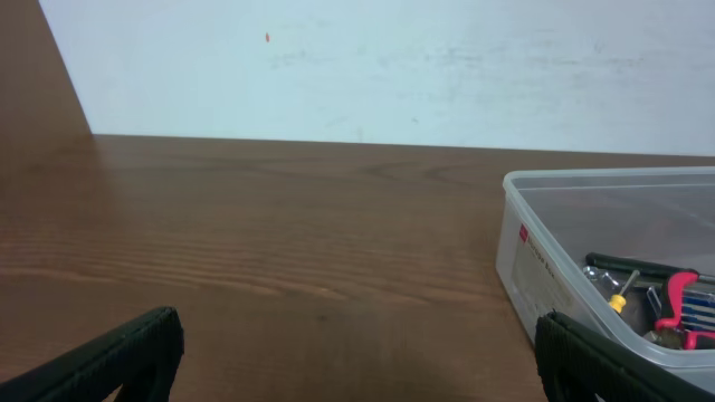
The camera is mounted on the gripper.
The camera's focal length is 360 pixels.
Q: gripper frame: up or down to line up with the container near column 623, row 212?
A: down
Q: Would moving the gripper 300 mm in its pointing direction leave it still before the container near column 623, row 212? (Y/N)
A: N
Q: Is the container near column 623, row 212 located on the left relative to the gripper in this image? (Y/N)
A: N
